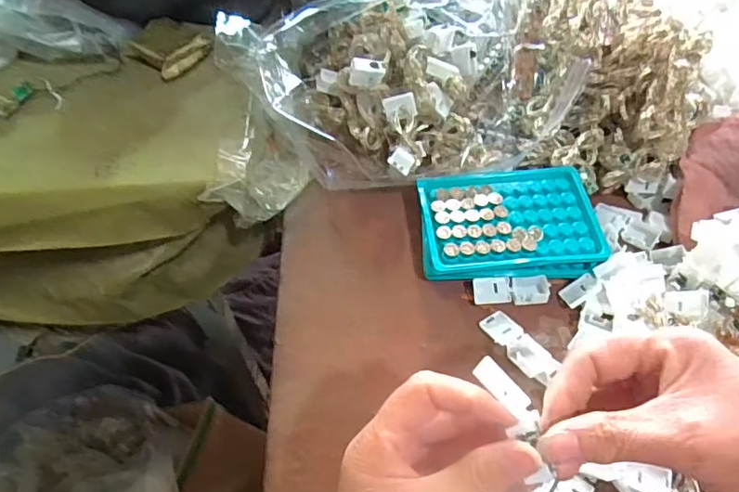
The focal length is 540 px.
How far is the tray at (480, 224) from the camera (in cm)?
42.4
